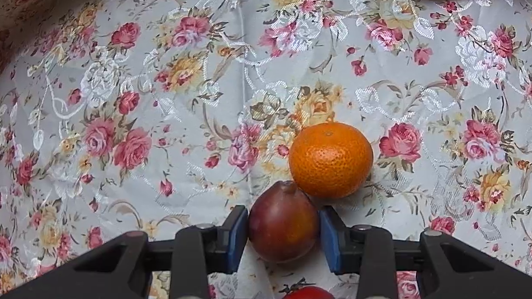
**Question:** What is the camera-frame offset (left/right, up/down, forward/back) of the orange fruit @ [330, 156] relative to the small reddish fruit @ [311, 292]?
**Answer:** right: 0.8 centimeters, up: 6.3 centimeters, forward: 0.7 centimeters

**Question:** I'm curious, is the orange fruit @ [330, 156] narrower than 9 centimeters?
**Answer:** yep

